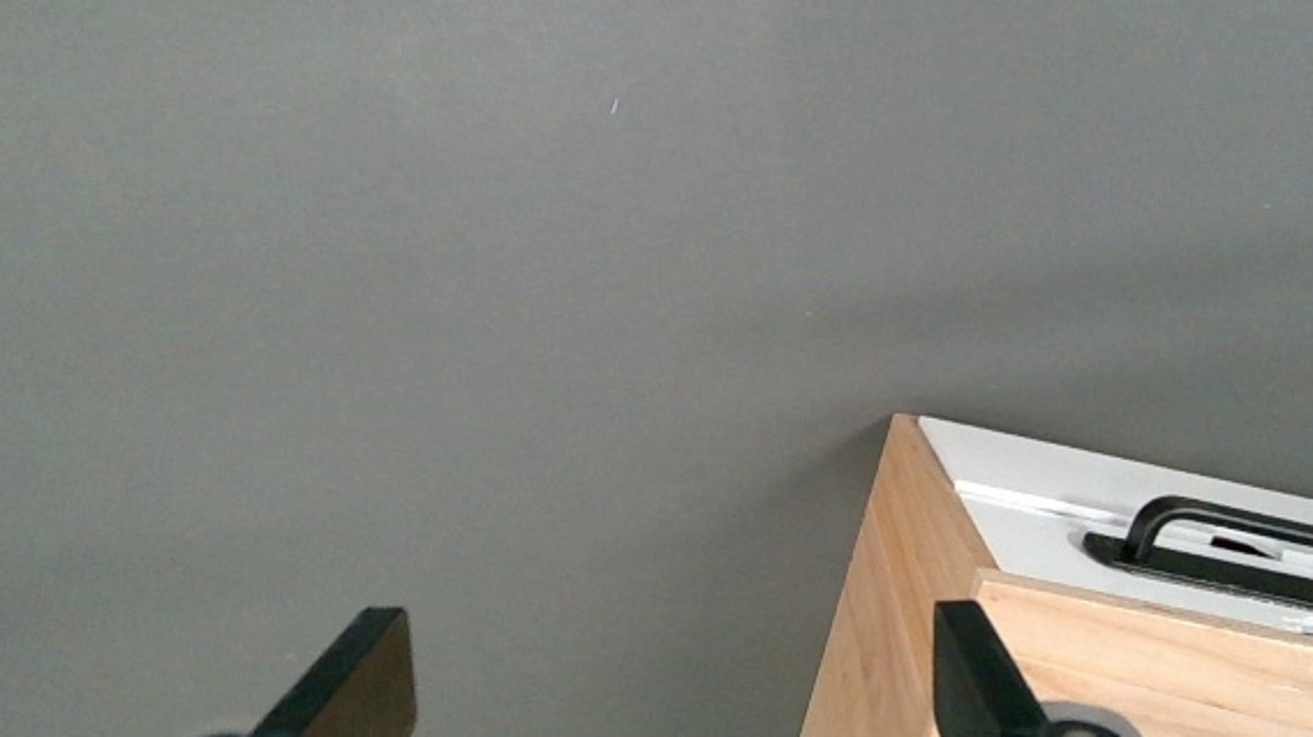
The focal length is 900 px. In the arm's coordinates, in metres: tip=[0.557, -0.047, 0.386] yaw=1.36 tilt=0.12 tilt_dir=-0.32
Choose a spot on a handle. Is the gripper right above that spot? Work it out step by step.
Handle: at (1170, 509)
Spot straight below the gripper: (724, 295)
Gap right in the image: about 0.209 m
Gap up in the image: about -0.077 m
Image right, in the arm's axes = (cos(yaw), sin(yaw)) = (cos(1.36), sin(1.36)) = (0.209, 0.978)
Image up, in the arm's axes = (-sin(yaw), cos(yaw)) = (-0.978, 0.209)
Move = gap right * image right + gap up * image up = 0.209 * (0.209, 0.978) + (-0.077) * (-0.978, 0.209) = (0.119, 0.188) m
New position = tip + move = (0.557, -0.047) + (0.119, 0.188) = (0.676, 0.141) m
Length of the move = sqrt(0.119^2 + 0.188^2) = 0.222 m
Lined up (within 0.02 m)? 0.222 >= 0.02, so no
